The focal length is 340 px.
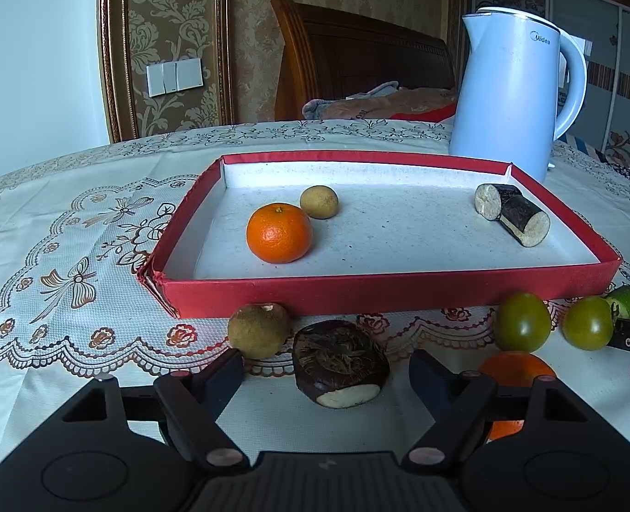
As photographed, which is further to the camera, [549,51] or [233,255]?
[549,51]

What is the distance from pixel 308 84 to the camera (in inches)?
43.88

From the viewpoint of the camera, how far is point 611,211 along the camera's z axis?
338mm

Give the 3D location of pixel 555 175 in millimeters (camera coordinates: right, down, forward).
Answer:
(376, -133, 436)

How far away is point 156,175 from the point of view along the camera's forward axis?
384 millimetres

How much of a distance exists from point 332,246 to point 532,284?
0.462 ft

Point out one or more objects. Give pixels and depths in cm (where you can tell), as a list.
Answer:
- orange tangerine (279, 233): 21.4 cm
- shallow red cardboard tray (390, 290): 18.1 cm
- dark brown water chestnut (340, 364)
- small tan round fruit (319, 202): 26.9 cm

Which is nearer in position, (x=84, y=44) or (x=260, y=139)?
(x=260, y=139)

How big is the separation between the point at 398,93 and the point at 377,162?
1.235 m

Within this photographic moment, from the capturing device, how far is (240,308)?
16.3 cm

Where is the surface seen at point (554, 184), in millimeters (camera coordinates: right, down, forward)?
(339, -107, 397)

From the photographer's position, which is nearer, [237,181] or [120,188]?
[237,181]

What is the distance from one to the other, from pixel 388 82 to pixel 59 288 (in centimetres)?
166.6

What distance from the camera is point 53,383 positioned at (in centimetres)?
14.0

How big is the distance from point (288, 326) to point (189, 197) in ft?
0.454

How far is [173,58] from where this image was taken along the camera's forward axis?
783mm

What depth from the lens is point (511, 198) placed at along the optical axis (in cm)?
26.1

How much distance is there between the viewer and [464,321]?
7.34 inches
